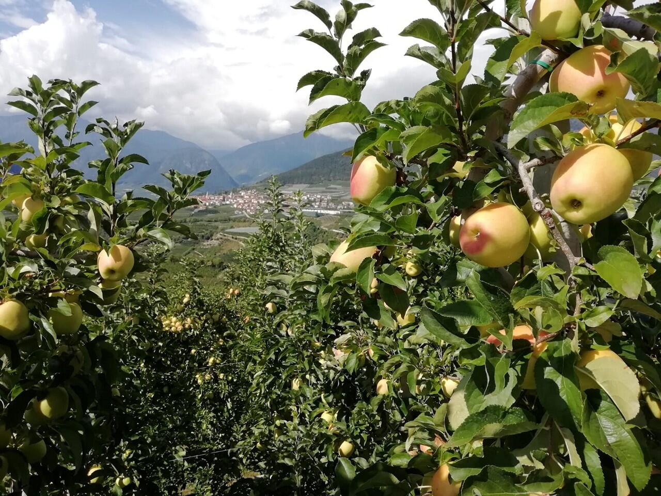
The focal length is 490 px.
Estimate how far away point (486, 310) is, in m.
0.48
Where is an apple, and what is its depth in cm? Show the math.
Location: (591, 184)
Opposite edges: (556, 211), (625, 157)
Size in pixels = sqrt((625 - 556)^2 + (211 - 157)^2) = 88 px
Physical size: about 8.1 cm
Distance from the camera = focal length * physical size / size in pixels = 490 * 8.1 / 88 = 45.1 cm
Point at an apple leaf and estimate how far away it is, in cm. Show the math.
Location: (545, 113)
Opposite edges: (507, 135), (578, 98)
Size in pixels = sqrt((578 - 507)^2 + (135 - 98)^2) = 80 px
Physical size: about 7.1 cm
Distance from the camera = focal length * physical size / size in pixels = 490 * 7.1 / 80 = 43.5 cm
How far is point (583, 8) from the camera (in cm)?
46.6
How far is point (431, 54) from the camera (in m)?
0.51
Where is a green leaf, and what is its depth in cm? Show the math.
Location: (491, 425)
Opposite edges: (443, 445), (531, 416)
Size in pixels = sqrt((531 - 443)^2 + (445 - 416)^2) = 93 px
Physical size: about 8.4 cm
Distance from the camera = focal length * physical size / size in pixels = 490 * 8.4 / 93 = 44.3 cm
